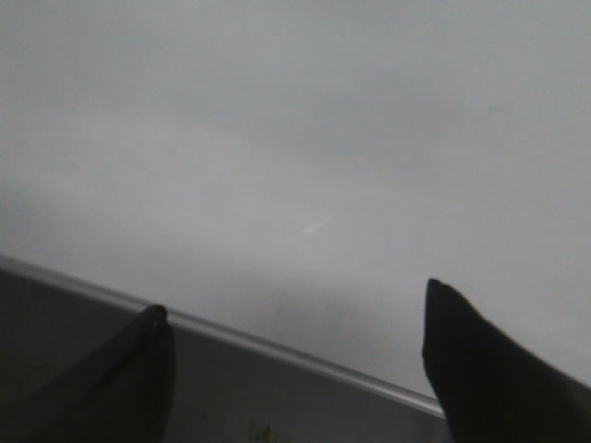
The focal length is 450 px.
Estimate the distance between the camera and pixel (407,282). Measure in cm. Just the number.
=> 33.2
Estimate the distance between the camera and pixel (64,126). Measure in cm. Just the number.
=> 35.5
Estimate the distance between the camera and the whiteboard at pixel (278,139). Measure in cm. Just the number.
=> 30.5
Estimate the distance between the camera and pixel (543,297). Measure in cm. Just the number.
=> 30.5
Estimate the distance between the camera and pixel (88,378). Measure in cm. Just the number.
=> 7.9
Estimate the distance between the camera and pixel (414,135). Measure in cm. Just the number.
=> 27.7
